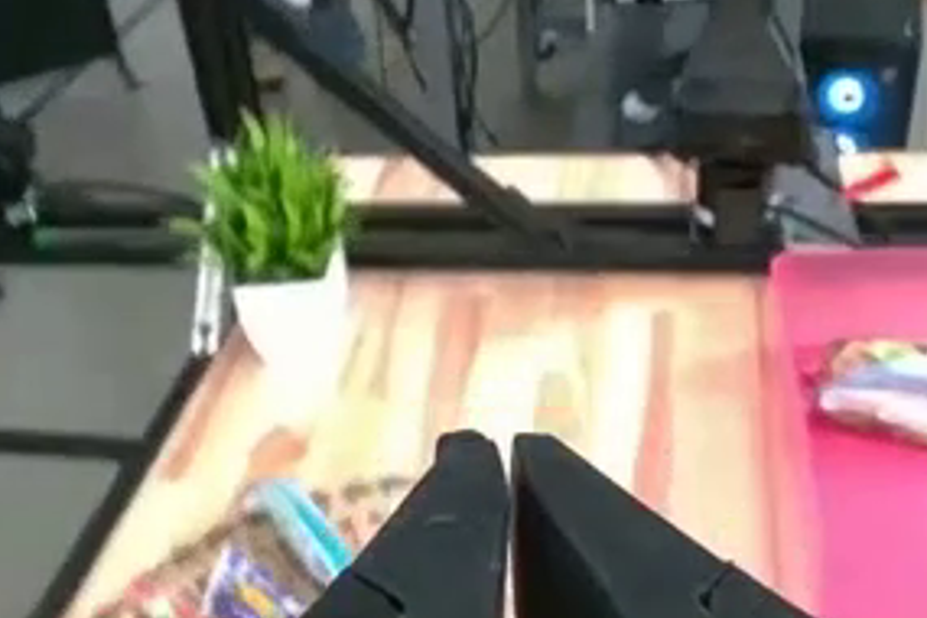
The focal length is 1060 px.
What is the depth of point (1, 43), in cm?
321.0
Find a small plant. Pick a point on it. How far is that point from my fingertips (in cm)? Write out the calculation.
Where the fingertips would meet: at (525, 488), depth ~ 10.9 cm
Small plant: at (274, 229), depth ~ 66.7 cm
Ahead = object depth - fingertip depth = 66.7 - 10.9 = 55.8 cm
Right of the fingertips ~ -10.4 cm
Down from the fingertips ~ -6.8 cm
Total distance = sqrt(ahead**2 + right**2 + down**2) = sqrt(55.8**2 + (-10.4)**2 + (-6.8)**2) = 57.2 cm
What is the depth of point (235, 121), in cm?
75.1
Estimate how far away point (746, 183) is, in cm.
73.3
